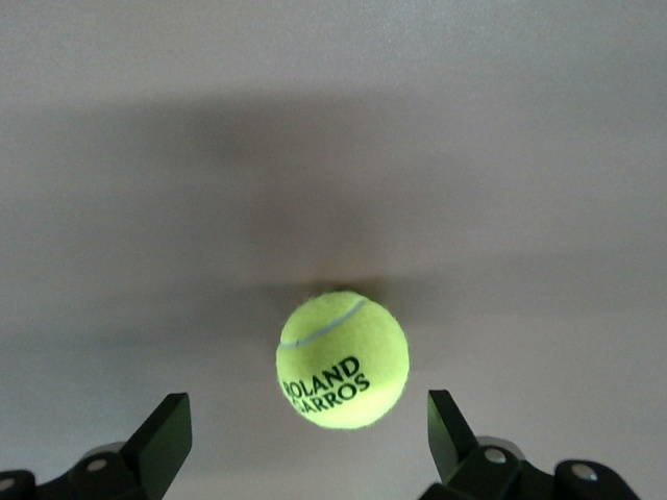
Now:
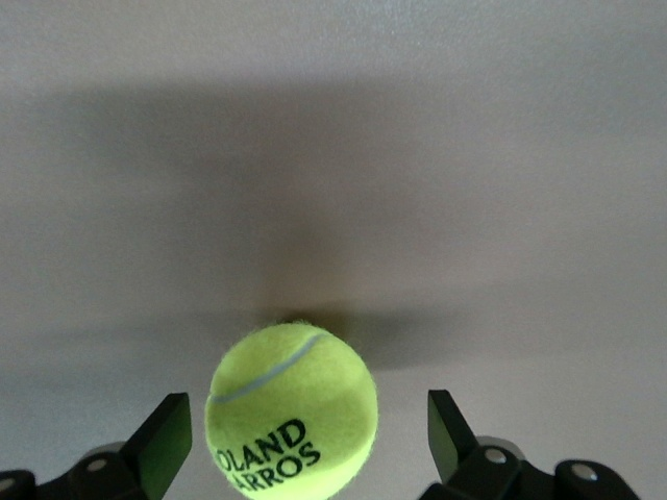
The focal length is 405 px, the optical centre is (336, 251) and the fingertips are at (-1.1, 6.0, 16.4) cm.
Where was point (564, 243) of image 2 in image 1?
[557, 223]
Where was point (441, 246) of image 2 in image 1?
[454, 228]
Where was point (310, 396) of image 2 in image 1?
[362, 341]
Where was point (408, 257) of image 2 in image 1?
[428, 237]
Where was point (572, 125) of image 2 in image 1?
[564, 127]
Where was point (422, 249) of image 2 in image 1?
[440, 230]
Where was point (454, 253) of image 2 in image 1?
[466, 233]
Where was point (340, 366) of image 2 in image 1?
[382, 321]
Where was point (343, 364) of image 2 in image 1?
[384, 320]
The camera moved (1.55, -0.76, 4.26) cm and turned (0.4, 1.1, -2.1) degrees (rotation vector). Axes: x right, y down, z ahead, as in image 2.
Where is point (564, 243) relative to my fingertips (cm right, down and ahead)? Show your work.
In image 1: (557, 223)
Lens distortion: small
Corrected for the turn = (557, 223) rotated by (-0.4, -1.1, 2.1) degrees = (548, 234)
Shift in x = 548 - 564 = -16 px
Pixels from centre = 548 - 336 = 212 px
Depth = (focal length * move right - pixels from centre * move ahead) / shift = (405 * 1.55 - 212 * 4.26) / (-16) = (627.75 - 903.12) / (-16) = -275.37 / (-16) = 17.2 cm
Right of the camera = (x - centre x) * depth / focal length = (564 - 336) * 17.2 / 405 = 9.7 cm
Down from the camera = (y - centre y) * depth / focal length = (243 - 251) * 17.2 / 405 = -0.3 cm
From the fingertips = (right, down, depth) - fingertips = (9.7, -0.3, 17.2) - (-1.1, 6.0, 16.4) = (10.8, -6.3, 0.8) cm
Between the fingers? no
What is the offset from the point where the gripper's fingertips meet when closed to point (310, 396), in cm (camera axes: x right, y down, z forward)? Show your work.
In image 1: (362, 341)
Lens distortion: small
Corrected for the turn = (362, 341) rotated by (-0.4, -1.1, 2.1) degrees = (351, 345)
Shift in y = 345 - 396 = -51 px
Pixels from centre = 345 - 251 = 94 px
Depth = (focal length * move down - pixels from centre * move ahead) / shift = (405 * (-0.76) - 94 * 4.26) / (-51) = (-307.8 - 400.44) / (-51) = -708.24 / (-51) = 13.9 cm
Right of the camera = (x - centre x) * depth / focal length = (310 - 336) * 13.9 / 405 = -0.9 cm
Down from the camera = (y - centre y) * depth / focal length = (396 - 251) * 13.9 / 405 = 5.0 cm
From the fingertips = (right, down, depth) - fingertips = (-0.9, 5.0, 13.9) - (-1.1, 6.0, 16.4) = (0.2, -1.0, -2.5) cm
Between the fingers? maybe
